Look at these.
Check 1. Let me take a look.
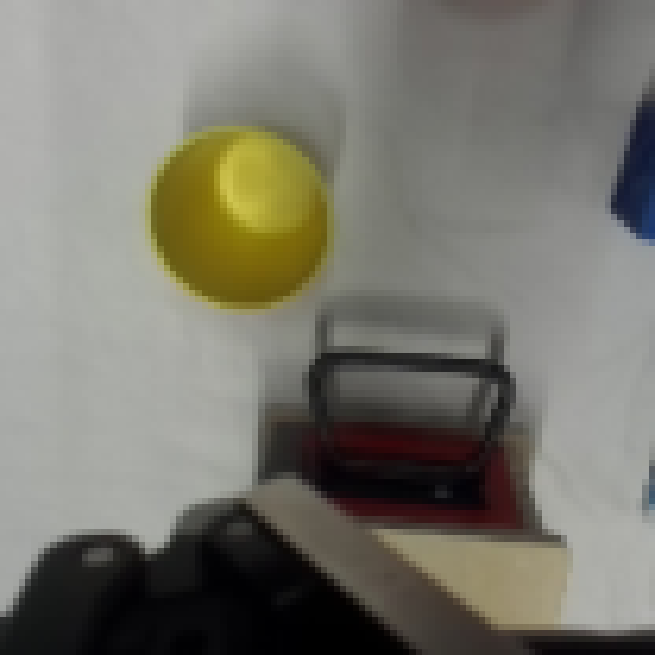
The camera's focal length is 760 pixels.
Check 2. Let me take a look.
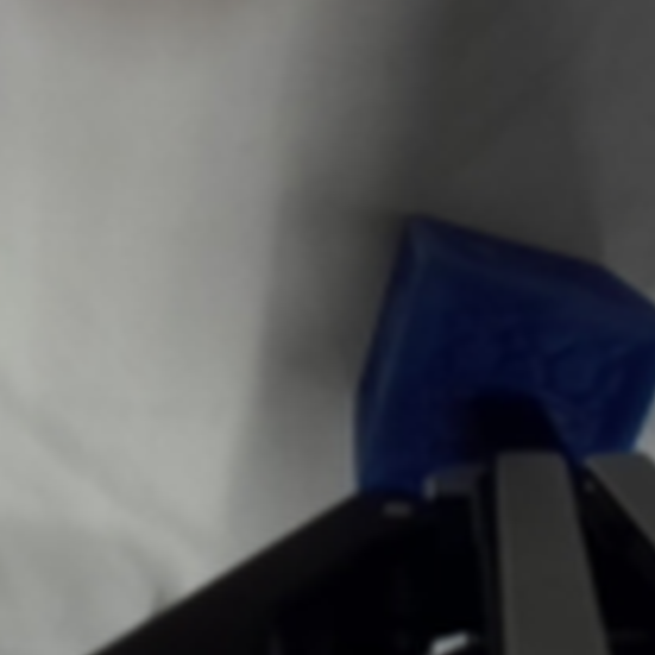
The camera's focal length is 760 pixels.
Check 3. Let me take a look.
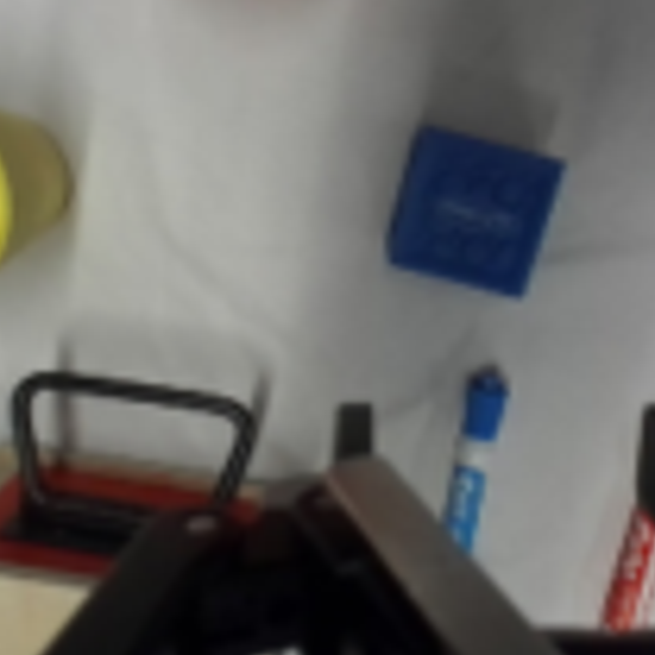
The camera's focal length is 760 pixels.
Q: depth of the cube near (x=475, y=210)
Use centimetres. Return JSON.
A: {"estimate_cm": 28.1}
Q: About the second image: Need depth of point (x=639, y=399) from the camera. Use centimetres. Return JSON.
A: {"estimate_cm": 14.8}
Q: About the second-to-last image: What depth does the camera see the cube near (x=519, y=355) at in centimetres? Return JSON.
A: {"estimate_cm": 14.7}
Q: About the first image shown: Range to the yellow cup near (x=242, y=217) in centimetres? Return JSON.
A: {"estimate_cm": 39.8}
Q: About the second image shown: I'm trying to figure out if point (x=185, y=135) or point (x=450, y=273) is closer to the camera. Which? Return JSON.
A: {"estimate": "point (x=450, y=273)"}
